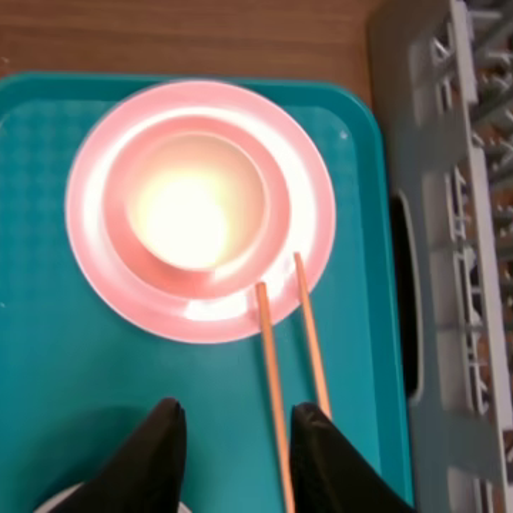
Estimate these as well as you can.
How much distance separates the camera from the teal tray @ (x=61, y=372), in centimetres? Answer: Approximately 31.2 centimetres.
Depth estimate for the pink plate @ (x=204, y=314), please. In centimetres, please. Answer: Approximately 31.5 centimetres.
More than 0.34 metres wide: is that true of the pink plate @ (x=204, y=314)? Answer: No.
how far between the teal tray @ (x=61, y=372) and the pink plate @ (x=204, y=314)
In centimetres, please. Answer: Approximately 10.4 centimetres.
